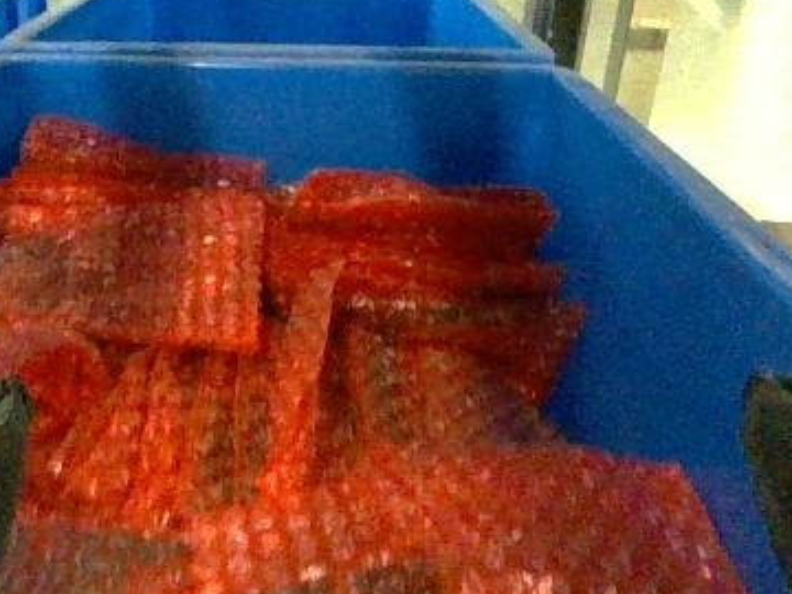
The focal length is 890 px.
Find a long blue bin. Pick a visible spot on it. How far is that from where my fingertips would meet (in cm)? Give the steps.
Where the fingertips would meet: at (382, 414), depth ≈ 10.1 cm
Long blue bin: at (161, 7), depth ≈ 94.8 cm
Forward = object depth - fingertip depth = 94.8 - 10.1 = 84.7 cm
Right of the fingertips ≈ -16.1 cm
Down from the fingertips ≈ -24.5 cm
Total distance = sqrt(forward^2 + right^2 + down^2) = sqrt(84.7^2 + (-16.1)^2 + (-24.5)^2) = 89.6 cm
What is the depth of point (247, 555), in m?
0.255
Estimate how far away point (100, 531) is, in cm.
26.2
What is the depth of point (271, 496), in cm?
27.9
